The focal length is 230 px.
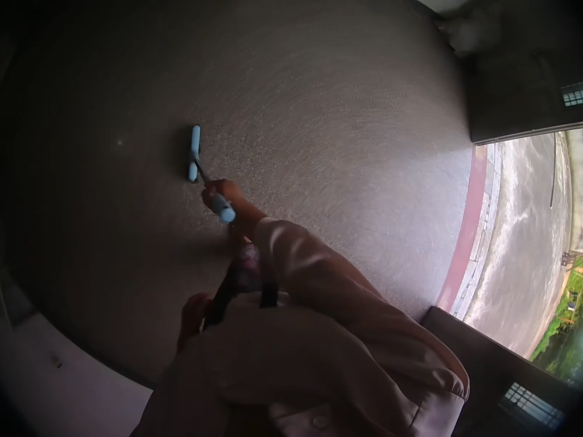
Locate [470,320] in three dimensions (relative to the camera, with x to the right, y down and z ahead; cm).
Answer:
(215.6, 128.6, 187.1)

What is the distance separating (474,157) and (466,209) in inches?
20.12

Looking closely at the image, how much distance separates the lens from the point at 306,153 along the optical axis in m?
1.287

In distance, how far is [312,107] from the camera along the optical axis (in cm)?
126.5

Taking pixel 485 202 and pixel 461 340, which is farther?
pixel 485 202

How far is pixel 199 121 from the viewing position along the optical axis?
1.196 meters

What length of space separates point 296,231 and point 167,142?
1.252 m

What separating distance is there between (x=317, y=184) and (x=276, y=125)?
1.413 feet

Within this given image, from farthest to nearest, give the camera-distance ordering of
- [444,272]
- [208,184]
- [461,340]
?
[444,272] > [461,340] > [208,184]

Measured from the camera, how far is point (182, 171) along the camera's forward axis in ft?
3.940

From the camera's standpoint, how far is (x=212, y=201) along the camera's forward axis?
45.7 centimetres

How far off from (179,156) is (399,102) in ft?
5.046

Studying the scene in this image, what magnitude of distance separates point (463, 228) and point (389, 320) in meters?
1.938

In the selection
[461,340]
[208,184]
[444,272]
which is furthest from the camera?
[444,272]

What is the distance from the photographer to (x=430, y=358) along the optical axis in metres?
0.152

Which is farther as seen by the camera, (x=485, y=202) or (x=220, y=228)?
(x=485, y=202)

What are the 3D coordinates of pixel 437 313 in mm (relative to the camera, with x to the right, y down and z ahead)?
(1231, 836, 1492)

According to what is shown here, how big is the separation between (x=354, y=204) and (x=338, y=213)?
0.383 ft

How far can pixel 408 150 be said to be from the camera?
1.382 m

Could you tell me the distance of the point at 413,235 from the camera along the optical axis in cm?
144.6

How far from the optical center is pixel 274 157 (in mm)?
1263

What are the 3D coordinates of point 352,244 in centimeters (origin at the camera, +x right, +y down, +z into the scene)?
(38.4, 16.4, 137.5)
